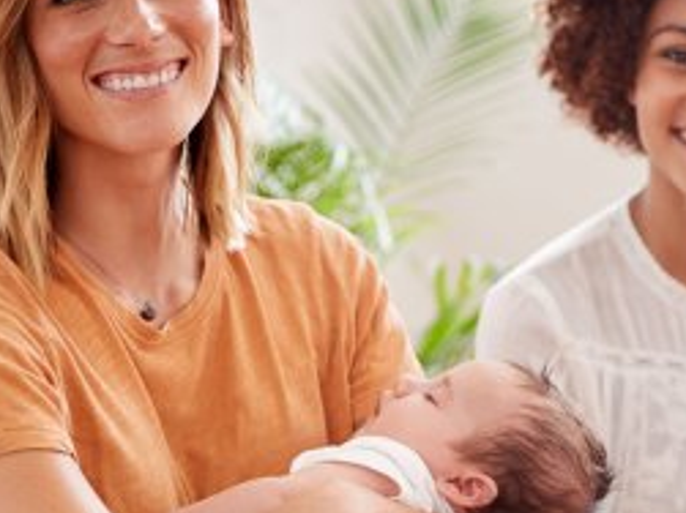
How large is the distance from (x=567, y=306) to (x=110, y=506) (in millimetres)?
730

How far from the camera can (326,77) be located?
4.36 m

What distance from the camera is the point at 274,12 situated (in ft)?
14.1

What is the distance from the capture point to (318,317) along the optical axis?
208 centimetres

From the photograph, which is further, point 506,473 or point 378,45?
point 378,45

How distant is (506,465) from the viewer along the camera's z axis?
1.91 m

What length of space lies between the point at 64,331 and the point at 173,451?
15 centimetres

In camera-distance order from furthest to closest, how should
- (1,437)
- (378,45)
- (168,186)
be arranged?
(378,45) > (168,186) > (1,437)

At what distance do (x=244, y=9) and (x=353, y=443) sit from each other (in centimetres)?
46

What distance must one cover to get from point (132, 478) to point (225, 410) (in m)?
0.13

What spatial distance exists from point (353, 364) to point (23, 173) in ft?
1.26

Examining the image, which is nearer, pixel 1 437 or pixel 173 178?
pixel 1 437

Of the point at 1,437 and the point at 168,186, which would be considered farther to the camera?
the point at 168,186

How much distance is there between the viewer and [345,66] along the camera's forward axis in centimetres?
420

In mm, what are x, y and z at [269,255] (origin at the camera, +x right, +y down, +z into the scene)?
(-70, -1, 2099)

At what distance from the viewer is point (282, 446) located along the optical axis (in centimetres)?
200

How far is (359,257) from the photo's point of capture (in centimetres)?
215

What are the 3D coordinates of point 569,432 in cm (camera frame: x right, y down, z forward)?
(20, 16, 195)

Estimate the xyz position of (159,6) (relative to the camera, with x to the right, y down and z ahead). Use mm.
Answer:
(-163, -223, 1974)

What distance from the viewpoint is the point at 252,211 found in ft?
7.02

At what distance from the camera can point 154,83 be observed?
6.39ft

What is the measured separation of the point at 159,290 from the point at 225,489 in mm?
195

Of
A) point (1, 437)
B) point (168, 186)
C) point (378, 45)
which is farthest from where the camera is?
point (378, 45)
